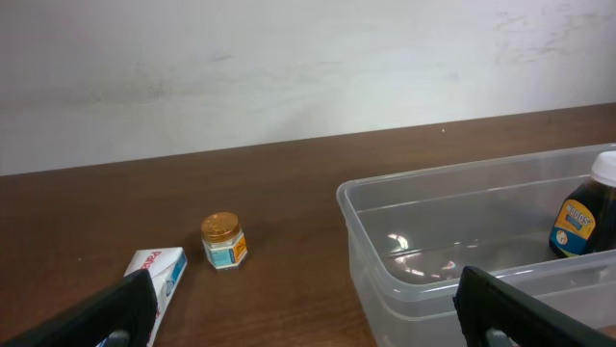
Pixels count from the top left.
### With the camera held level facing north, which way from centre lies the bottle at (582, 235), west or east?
east

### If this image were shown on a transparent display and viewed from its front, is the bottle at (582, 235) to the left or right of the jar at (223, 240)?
right

